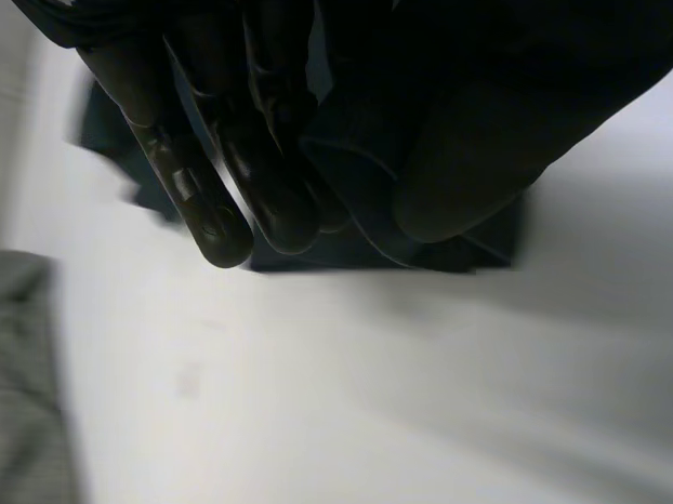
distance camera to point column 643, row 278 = 20.4cm
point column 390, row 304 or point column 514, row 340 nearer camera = point column 514, row 340
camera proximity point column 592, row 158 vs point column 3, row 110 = point column 592, row 158
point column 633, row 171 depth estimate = 21.3cm
